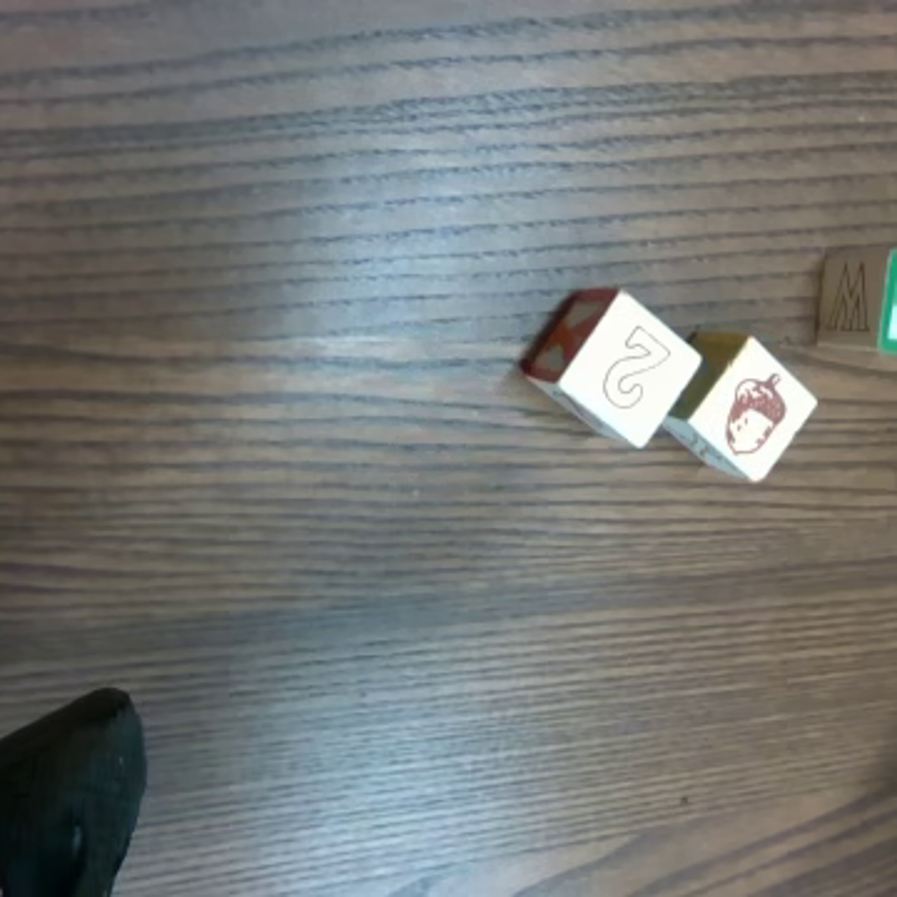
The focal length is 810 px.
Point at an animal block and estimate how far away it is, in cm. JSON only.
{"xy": [611, 362], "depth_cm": 20.5}
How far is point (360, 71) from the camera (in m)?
0.20
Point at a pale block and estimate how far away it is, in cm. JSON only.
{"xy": [743, 409], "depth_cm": 22.1}
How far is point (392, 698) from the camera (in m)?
0.23
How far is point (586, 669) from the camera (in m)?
0.25
